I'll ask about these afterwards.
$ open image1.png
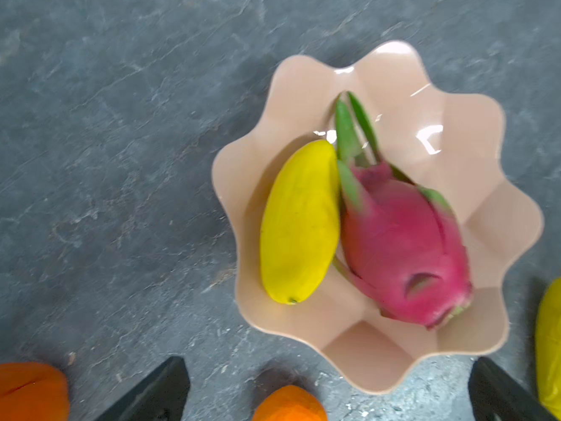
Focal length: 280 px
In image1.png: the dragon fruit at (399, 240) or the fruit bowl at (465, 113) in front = dragon fruit
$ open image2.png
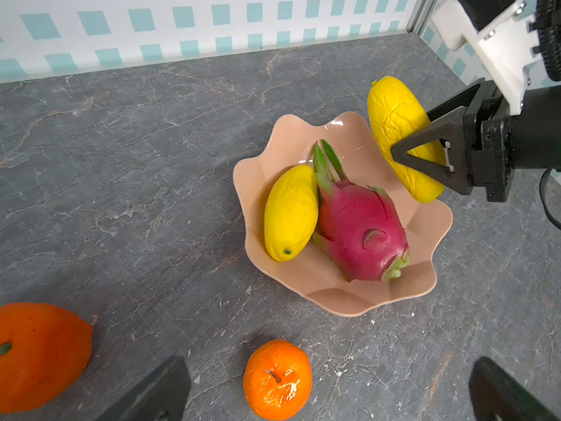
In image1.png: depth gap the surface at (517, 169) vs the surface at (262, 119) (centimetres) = 4.0
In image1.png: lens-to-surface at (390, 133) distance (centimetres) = 26.7
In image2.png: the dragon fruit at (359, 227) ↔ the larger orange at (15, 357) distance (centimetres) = 27.0
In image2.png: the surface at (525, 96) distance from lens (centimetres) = 18.6
